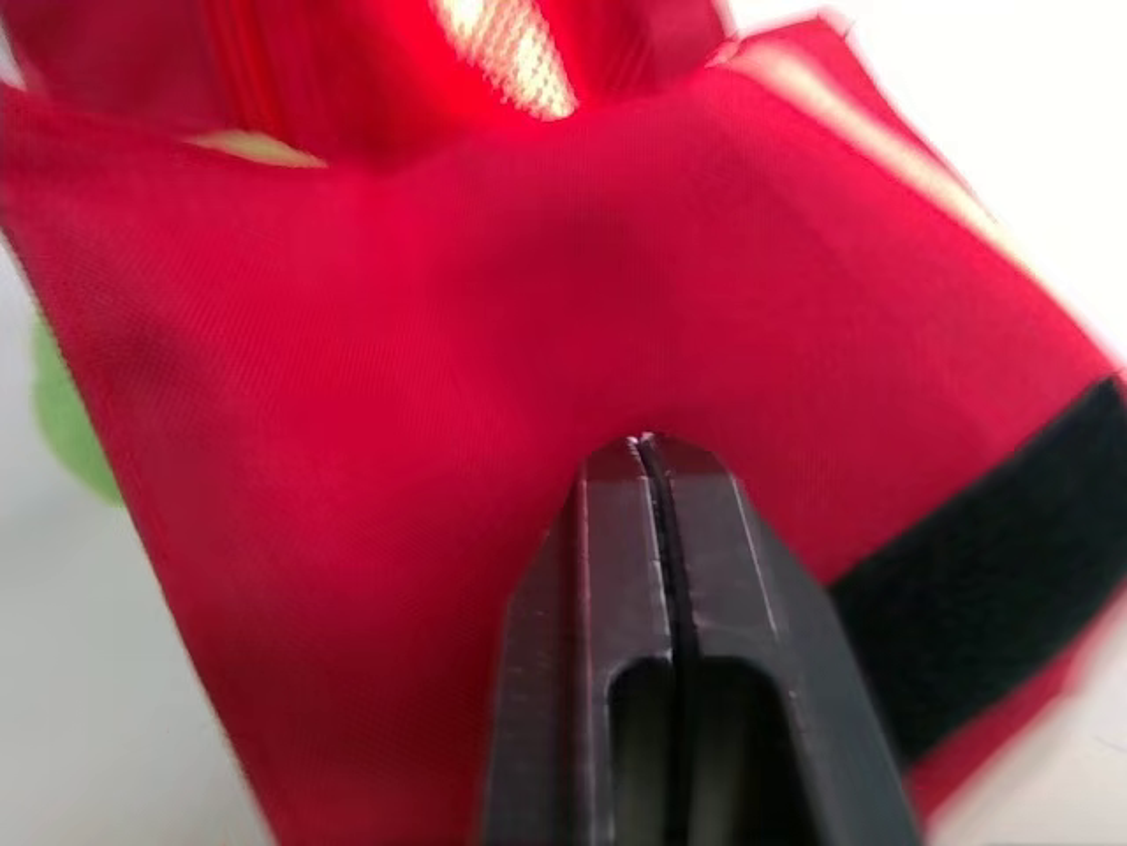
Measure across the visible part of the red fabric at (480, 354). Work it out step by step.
Real size ≈ 13.6 cm
Edge pixels: (130, 509), (888, 176)
Size in the image = √((888 - 130)² + (509 - 176)²) = 828 px
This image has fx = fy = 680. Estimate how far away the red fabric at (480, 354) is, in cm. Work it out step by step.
Depth = focal length × real size / size in the image = 680 × 13.6 / 828 = 11.2 cm
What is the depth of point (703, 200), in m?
0.121
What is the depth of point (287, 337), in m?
0.104
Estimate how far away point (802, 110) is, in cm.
13.1
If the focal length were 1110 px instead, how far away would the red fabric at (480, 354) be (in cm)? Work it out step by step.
Depth = focal length × real size / size in the image = 1110 × 13.6 / 828 = 18.2 cm
